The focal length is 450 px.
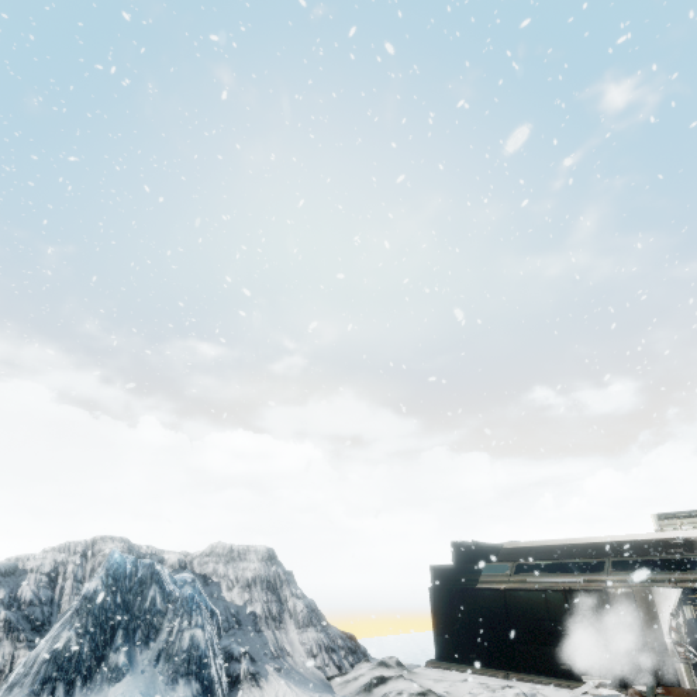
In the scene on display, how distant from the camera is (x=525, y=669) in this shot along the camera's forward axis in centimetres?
1616

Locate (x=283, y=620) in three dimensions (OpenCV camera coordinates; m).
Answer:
(-2.77, 11.43, 18.15)

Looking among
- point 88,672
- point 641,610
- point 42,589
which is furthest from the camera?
point 42,589

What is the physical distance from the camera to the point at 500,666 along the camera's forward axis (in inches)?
661

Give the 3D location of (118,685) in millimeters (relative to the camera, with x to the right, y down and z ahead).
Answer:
(-6577, 9656, 12009)

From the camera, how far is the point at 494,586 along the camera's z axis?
1806cm

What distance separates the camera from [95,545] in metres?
19.3

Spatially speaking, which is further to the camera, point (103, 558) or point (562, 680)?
point (103, 558)

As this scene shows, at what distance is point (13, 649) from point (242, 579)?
8.39 metres

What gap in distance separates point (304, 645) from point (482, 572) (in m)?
7.97

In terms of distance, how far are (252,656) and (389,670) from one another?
512 cm

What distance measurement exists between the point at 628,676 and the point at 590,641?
1234mm

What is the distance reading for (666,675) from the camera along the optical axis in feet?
43.9

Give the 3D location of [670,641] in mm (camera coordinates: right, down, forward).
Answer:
(9263, 8581, 13374)

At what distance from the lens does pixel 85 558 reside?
18421mm

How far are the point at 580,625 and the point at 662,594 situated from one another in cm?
299

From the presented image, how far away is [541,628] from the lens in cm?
1625

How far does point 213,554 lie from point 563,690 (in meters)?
14.6

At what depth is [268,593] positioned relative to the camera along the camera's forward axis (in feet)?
61.5

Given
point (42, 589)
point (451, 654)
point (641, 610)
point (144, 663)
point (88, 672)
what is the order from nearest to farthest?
point (88, 672) → point (144, 663) → point (641, 610) → point (42, 589) → point (451, 654)

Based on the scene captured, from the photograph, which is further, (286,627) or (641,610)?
(286,627)

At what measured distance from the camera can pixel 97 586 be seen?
1479cm

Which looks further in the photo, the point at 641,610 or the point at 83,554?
the point at 83,554
